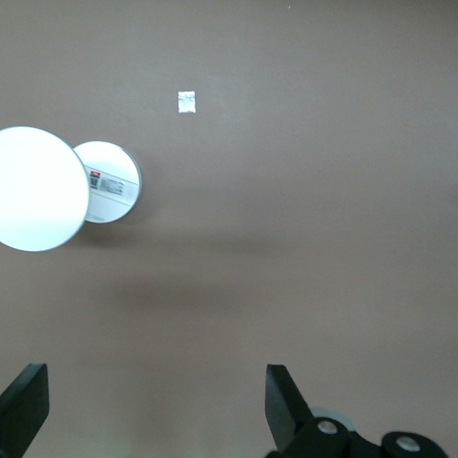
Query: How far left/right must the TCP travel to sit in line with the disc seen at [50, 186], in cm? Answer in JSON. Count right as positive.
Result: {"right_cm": -11.2}
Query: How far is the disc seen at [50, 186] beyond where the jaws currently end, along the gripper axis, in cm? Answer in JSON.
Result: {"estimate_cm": 18.8}
